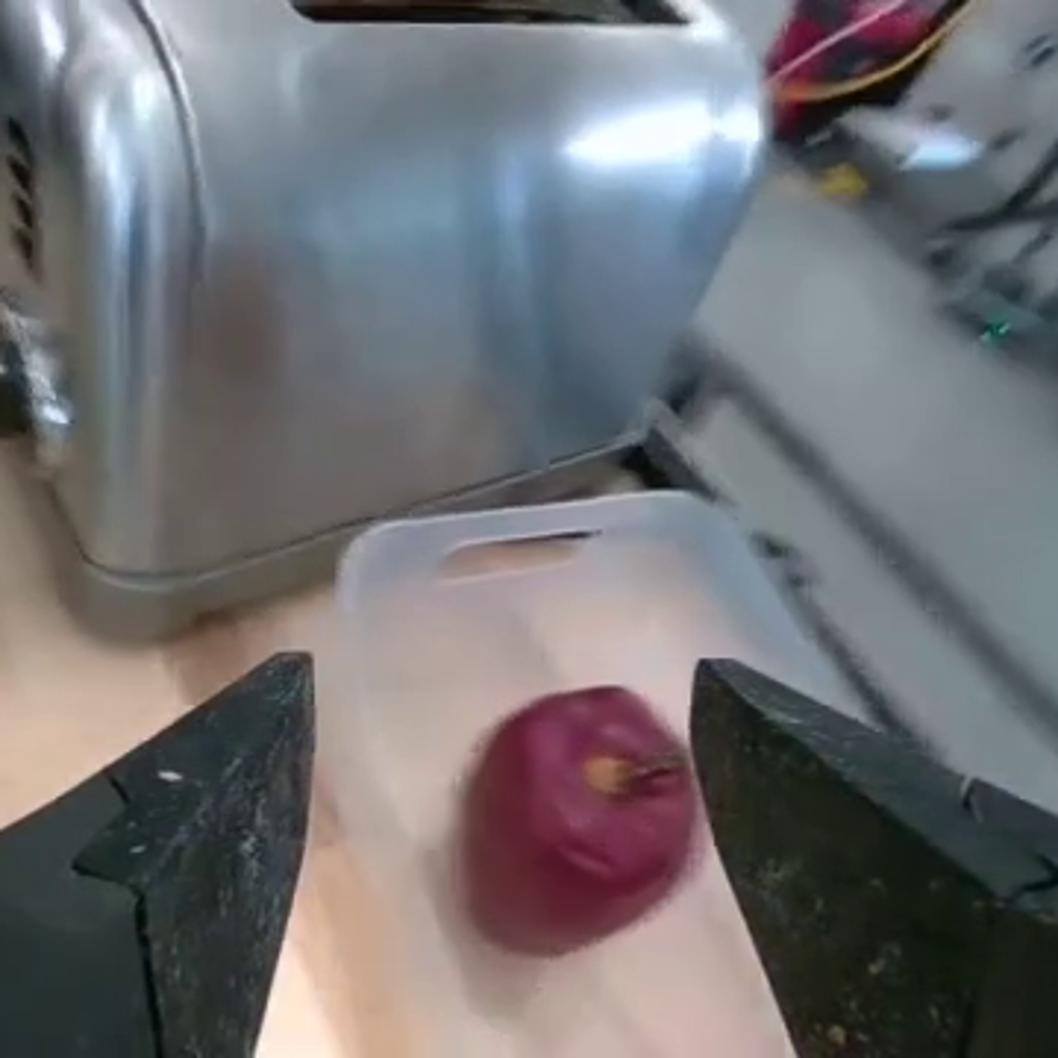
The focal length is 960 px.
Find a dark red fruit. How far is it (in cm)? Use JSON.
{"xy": [580, 818], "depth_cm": 23.3}
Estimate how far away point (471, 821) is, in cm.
25.4
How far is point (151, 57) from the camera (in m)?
0.209
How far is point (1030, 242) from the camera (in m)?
2.403
